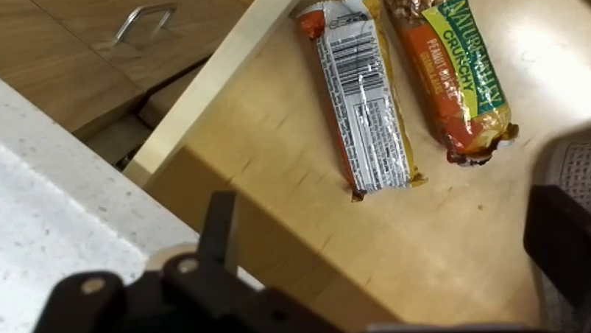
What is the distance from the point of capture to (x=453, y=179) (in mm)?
345

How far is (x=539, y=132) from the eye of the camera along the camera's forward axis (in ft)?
1.079

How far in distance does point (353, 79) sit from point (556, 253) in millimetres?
180

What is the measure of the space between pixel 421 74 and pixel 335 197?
3.99 inches

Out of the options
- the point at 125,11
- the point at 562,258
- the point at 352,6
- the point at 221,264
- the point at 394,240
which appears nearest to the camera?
the point at 221,264

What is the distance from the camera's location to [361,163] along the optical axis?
32.0cm

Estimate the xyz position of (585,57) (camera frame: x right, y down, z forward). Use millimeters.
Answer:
(167, -63, 312)

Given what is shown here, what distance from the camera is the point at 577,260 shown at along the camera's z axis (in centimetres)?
13.2

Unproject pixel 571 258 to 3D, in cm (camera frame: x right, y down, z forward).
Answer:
(6.8, 2.2, 13.5)

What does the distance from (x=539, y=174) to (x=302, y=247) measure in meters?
0.159

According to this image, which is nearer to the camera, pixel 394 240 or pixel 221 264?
pixel 221 264

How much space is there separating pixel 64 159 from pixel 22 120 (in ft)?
0.078

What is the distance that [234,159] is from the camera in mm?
356

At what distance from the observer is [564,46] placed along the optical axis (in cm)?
31.1

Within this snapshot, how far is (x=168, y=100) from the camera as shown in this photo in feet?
1.342

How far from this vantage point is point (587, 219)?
13.4cm

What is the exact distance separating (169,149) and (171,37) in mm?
297

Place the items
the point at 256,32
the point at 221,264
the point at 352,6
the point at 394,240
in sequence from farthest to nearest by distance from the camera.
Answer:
the point at 394,240
the point at 352,6
the point at 256,32
the point at 221,264

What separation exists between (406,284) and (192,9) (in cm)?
44.3

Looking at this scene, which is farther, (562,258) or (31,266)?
(31,266)

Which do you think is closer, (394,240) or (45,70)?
(45,70)

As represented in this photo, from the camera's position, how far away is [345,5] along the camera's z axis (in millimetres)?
304

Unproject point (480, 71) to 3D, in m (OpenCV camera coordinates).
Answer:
(0.101, -0.052, 0.294)
